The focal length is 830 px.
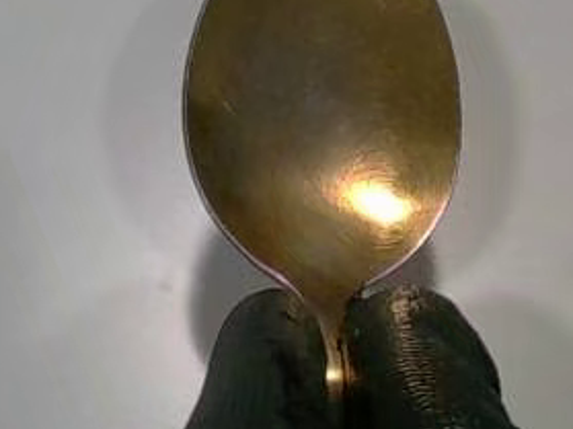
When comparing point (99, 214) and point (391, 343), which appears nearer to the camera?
point (391, 343)

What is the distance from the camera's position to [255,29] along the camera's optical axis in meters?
0.12

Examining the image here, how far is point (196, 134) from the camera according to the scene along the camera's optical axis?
113 millimetres

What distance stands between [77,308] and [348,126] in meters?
0.06

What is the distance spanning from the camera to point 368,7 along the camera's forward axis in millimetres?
122

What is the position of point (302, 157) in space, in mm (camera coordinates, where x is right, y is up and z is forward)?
(2, 8, 113)

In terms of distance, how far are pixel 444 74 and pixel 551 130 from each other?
0.116 feet

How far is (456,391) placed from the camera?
0.08 m

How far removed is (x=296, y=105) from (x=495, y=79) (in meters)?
0.05

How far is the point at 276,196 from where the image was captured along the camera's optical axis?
0.11 metres

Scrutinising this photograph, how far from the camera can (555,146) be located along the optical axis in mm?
146

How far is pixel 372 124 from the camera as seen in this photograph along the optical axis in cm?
11.7

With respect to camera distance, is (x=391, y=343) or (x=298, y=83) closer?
(x=391, y=343)

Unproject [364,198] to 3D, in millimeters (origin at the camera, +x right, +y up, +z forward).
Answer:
(10, 2, 113)

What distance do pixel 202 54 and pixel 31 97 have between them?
0.171 feet

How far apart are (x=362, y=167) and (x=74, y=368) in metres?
0.06

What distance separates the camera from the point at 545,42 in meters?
0.15

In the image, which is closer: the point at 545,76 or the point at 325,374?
the point at 325,374

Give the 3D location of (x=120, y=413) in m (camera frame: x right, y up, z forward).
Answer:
(-0.027, -0.032, 0.135)

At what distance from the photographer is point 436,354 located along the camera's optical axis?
0.266 feet
